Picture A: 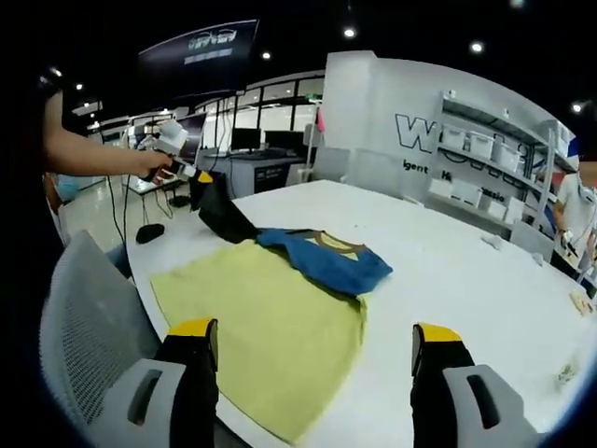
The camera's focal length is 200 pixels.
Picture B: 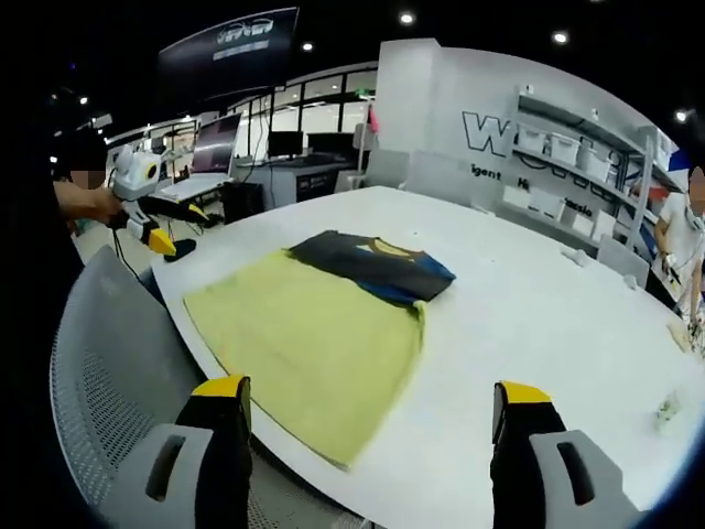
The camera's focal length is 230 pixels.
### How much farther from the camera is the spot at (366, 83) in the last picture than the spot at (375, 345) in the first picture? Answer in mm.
2608 millimetres

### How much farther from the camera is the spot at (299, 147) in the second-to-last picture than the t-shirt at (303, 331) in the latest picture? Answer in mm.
2536 millimetres

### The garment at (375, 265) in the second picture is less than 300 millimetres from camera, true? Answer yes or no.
no

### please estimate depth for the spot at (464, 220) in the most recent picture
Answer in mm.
829 millimetres

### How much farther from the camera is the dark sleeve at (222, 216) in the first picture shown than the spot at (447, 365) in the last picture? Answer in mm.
203 millimetres

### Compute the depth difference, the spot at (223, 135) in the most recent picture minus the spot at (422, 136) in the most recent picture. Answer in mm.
-1644 millimetres

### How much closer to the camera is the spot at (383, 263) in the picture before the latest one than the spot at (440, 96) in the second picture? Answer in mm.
1662 millimetres

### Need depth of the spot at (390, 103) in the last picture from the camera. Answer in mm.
2219 millimetres

